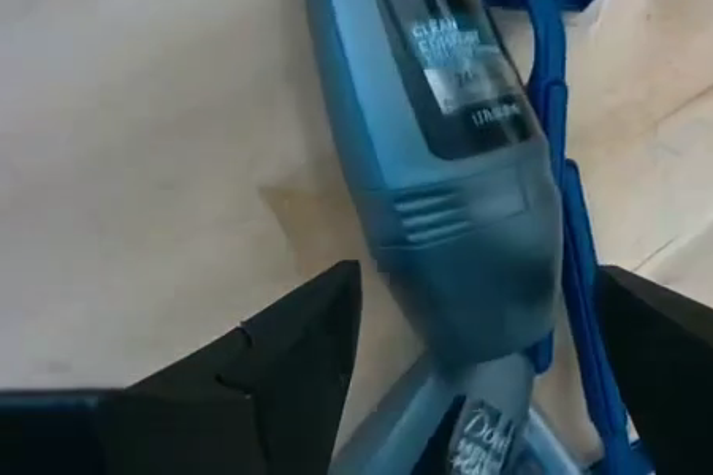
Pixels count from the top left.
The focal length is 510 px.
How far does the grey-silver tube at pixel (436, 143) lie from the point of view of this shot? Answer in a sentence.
The camera sees the grey-silver tube at pixel (436, 143) at a depth of 102 mm.
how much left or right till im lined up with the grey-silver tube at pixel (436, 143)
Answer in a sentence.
Relative to the jaws, the side-to-side position of the grey-silver tube at pixel (436, 143) is 9 mm to the left.
